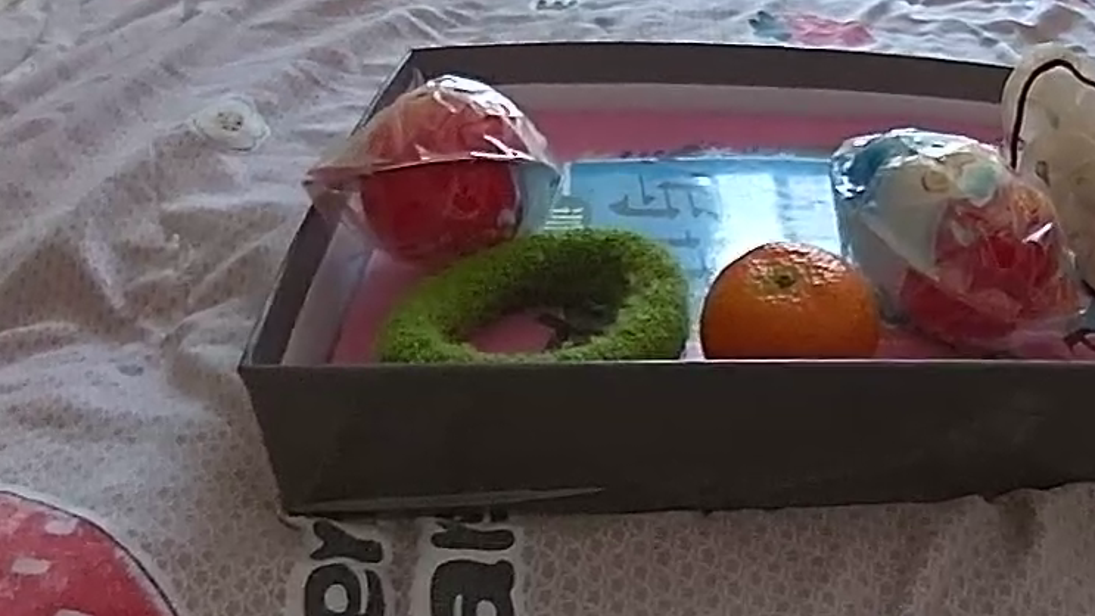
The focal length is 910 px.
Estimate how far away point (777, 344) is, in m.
0.187
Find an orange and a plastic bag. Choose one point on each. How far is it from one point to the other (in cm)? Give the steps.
Orange: pixel (786, 301), depth ~ 18.9 cm
Plastic bag: pixel (451, 167), depth ~ 21.5 cm
Difference in the image plane ~ 8.5 cm
Depth difference = 21.5 - 18.9 = 2.6 cm
Total distance = sqrt(difference in the image plane**2 + depth difference**2) = sqrt(8.5**2 + 2.6**2) = 8.9 cm
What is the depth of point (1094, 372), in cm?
16.8
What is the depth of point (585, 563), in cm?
17.7
